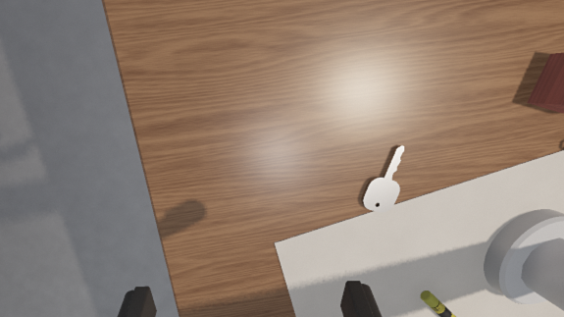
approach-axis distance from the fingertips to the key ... 123 mm
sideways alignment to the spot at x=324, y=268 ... 67 mm to the right
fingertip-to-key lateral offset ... 110 mm to the right
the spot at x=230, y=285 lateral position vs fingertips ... 15 mm to the left
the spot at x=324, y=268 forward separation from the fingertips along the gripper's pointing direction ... 103 mm
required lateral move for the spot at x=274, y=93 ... right
